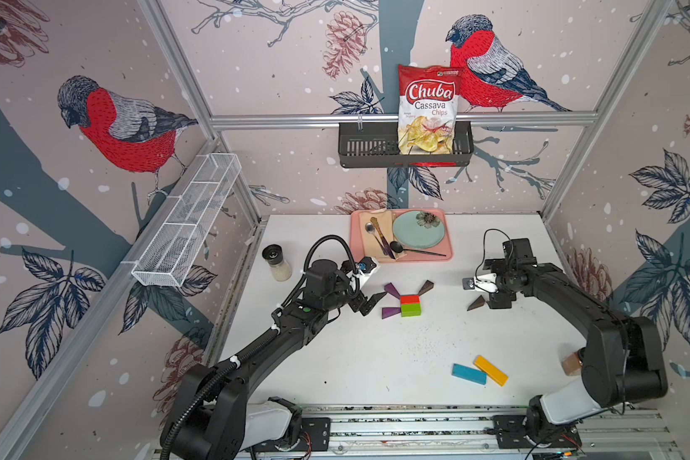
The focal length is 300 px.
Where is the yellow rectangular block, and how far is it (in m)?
(490, 370), 0.846 m
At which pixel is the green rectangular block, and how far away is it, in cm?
(407, 308), 94.1 cm
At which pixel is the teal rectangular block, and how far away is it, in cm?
(461, 371), 84.3 cm
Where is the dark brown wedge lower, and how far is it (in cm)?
(428, 285), 99.1 cm
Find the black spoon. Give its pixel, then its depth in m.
(396, 246), 1.113 m
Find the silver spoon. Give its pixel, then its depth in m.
(369, 227), 1.166 m
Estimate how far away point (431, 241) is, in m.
1.12
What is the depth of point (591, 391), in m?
0.48
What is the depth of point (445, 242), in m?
1.13
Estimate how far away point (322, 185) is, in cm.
117.9
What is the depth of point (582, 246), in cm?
105.8
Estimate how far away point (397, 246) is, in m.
1.11
